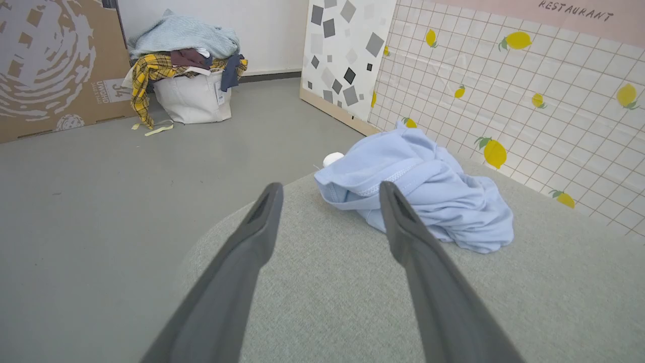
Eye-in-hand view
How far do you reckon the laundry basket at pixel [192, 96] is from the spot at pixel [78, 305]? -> around 89.0cm
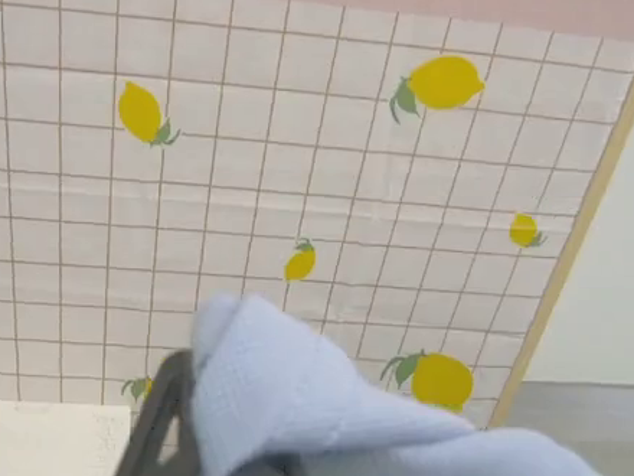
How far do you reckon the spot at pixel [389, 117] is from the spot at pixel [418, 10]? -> around 9.7cm
